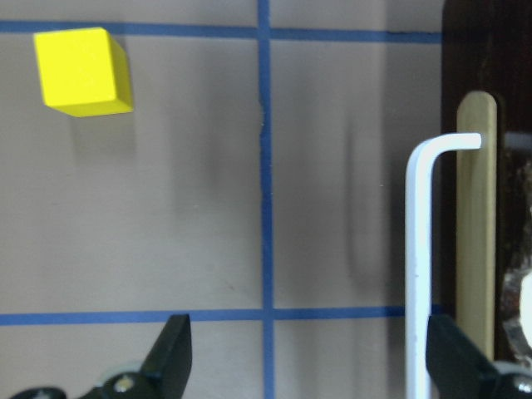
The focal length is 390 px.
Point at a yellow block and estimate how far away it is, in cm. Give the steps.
Position in the image: (84, 71)
Edge pixels: (40, 77), (127, 68)
Span in pixels = √((127 - 40)² + (77 - 68)²) = 87 px
Actual span ≈ 6.3 cm
Distance from the camera = focal length · actual span / span in pixels = 390 · 6.3 / 87 = 28.2 cm
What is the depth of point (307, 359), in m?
0.354
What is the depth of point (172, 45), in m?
0.322
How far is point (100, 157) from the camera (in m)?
0.324
